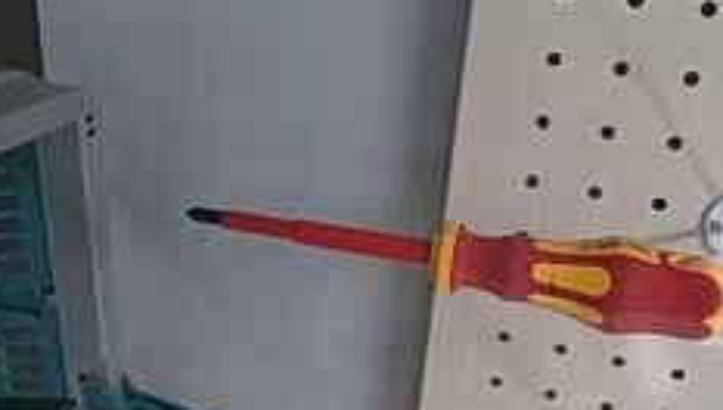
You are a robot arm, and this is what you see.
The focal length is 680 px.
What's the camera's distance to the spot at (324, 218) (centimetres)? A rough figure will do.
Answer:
~39 cm
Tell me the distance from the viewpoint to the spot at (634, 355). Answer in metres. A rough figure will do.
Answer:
~0.33 m
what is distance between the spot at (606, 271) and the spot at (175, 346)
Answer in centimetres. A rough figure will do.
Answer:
~33 cm
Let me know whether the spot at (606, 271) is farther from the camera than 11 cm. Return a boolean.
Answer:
True
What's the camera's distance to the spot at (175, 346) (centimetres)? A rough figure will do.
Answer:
~47 cm
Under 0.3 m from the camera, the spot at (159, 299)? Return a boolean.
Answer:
False
